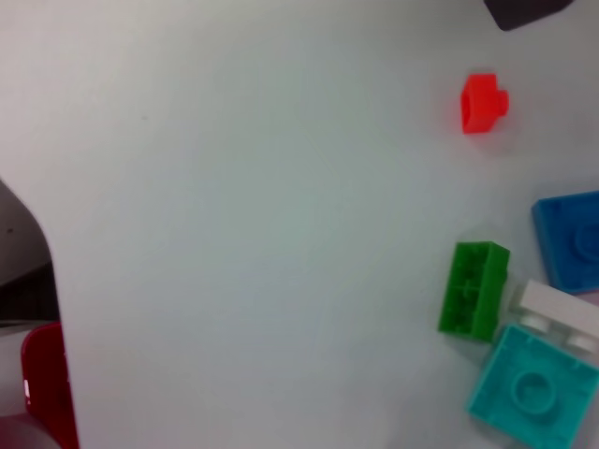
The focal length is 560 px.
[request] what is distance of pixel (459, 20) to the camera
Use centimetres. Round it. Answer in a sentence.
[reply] Pixel (459, 20) lies at roughly 22cm from the camera.
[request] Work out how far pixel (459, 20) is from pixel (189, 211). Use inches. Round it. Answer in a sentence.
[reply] The actual distance between pixel (459, 20) and pixel (189, 211) is close to 5in.
